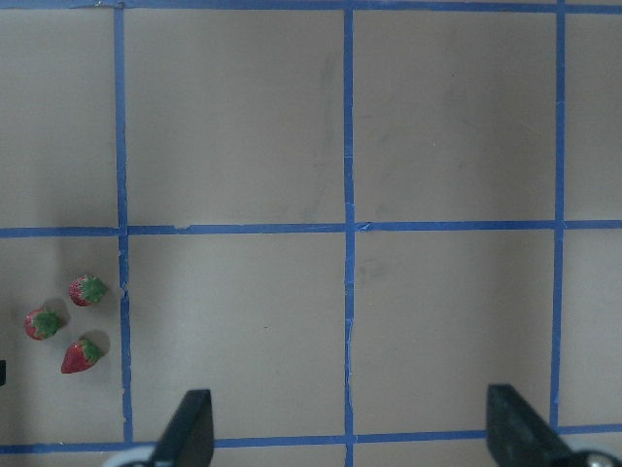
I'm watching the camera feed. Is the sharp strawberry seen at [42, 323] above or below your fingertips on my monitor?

In the camera image, the sharp strawberry seen at [42, 323] is above the fingertips.

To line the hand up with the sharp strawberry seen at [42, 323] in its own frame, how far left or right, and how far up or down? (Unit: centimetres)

Aligning the claw with the sharp strawberry seen at [42, 323] in the end effector's frame takes 29 cm to the left and 6 cm down.

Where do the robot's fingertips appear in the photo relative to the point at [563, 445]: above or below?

In the photo, the robot's fingertips are above the point at [563, 445].

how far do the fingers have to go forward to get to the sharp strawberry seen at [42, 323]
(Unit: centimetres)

In the pointing direction, the distance still to close between the jaws and the sharp strawberry seen at [42, 323] is 29 cm.

